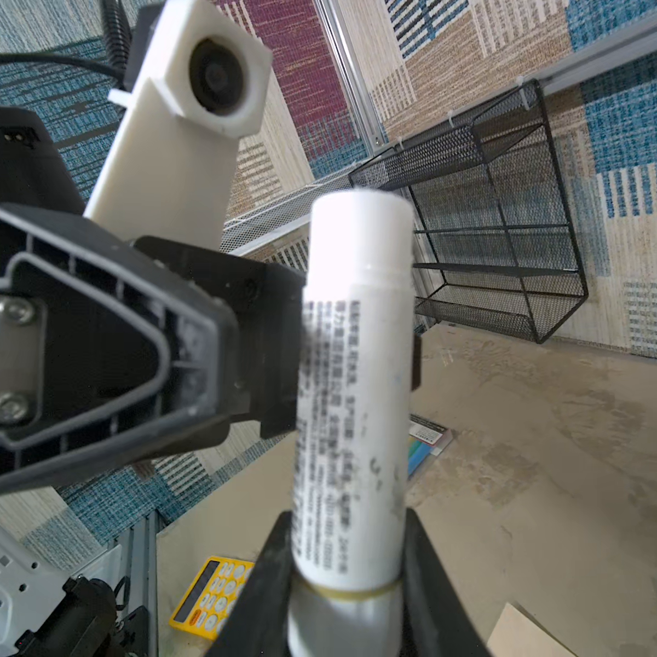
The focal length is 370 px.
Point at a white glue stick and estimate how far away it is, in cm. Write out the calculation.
Location: (357, 320)
Opposite edges: (298, 422), (407, 426)
Size in the image = sqrt((407 - 298)^2 + (426 - 422)^2) = 109 px
Physical size ≈ 2.2 cm
Depth = focal length * physical size / size in the image = 370 * 2.2 / 109 = 7.5 cm
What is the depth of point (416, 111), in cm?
69.6
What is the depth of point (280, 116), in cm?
73.8
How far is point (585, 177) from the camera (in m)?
0.514
